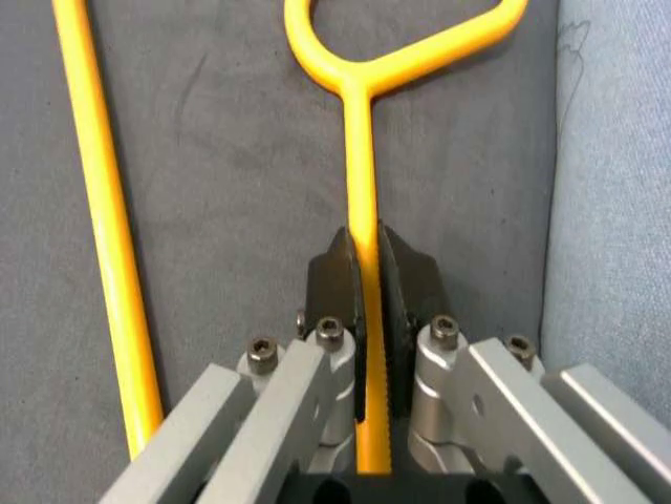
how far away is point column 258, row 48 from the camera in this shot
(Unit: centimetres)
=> ~15.7 cm
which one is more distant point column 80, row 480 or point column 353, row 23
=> point column 353, row 23
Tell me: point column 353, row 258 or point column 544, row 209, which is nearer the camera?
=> point column 353, row 258
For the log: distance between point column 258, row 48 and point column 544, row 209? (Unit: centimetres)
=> ~15.0 cm
